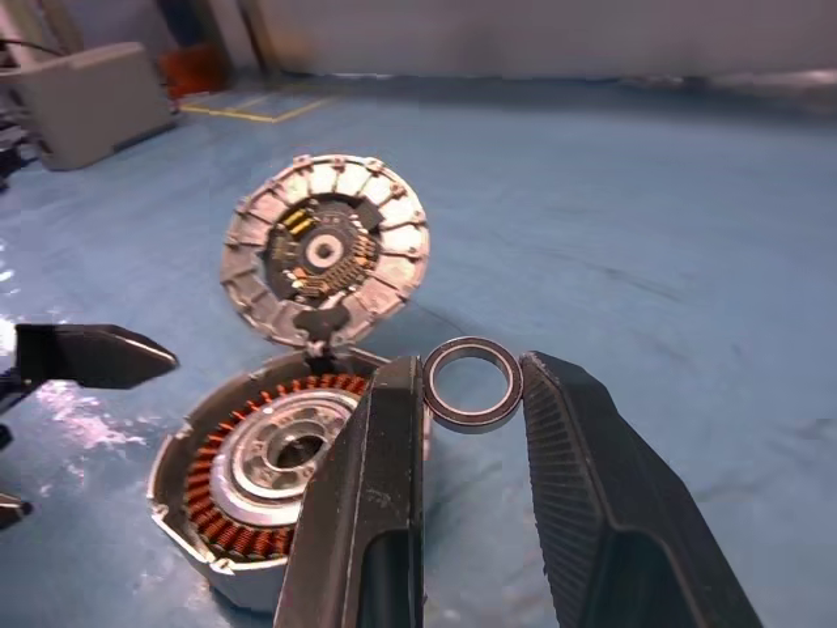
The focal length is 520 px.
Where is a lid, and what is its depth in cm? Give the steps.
Pixel: (332, 234)
Opposite edges: (242, 316), (407, 186)
Size in pixels = √((407 - 242)² + (316 - 186)²) = 210 px
True size ≈ 9.1 cm
Depth = focal length × true size / size in pixels = 520 × 9.1 / 210 = 22.5 cm
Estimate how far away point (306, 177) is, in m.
0.239
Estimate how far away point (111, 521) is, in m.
0.203
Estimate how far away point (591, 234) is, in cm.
31.8
